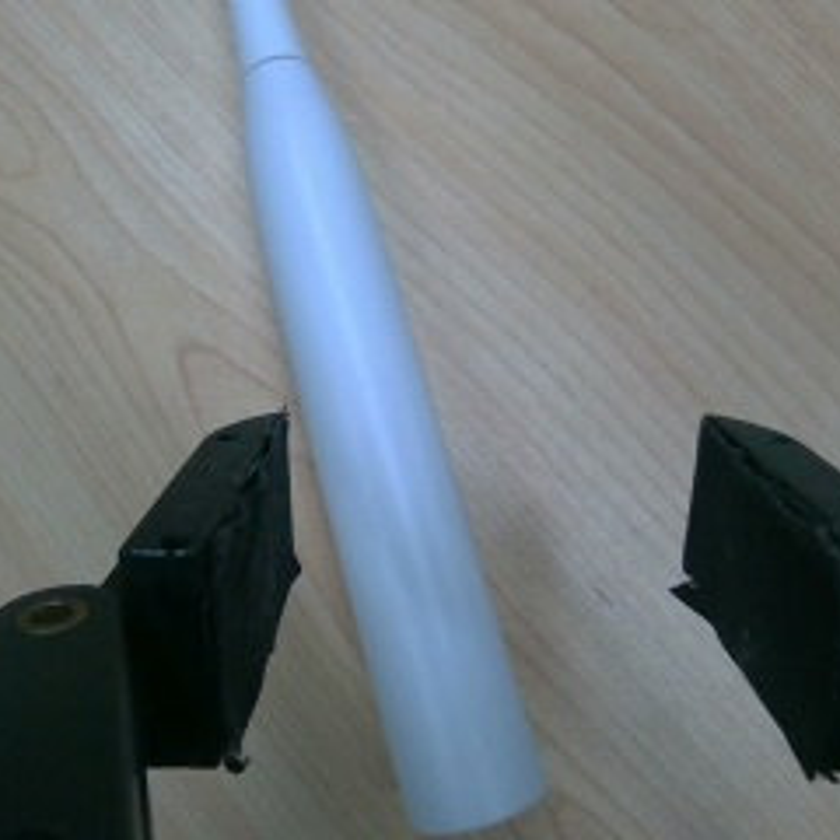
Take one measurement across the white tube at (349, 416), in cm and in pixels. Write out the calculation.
Physical span: about 2.3 cm
Endpoints: (309, 427), (424, 396)
Span in pixels = sqrt((424 - 309)^2 + (427 - 396)^2) = 119 px
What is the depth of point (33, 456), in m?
0.15
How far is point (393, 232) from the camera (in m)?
0.17
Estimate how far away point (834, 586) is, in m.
0.07
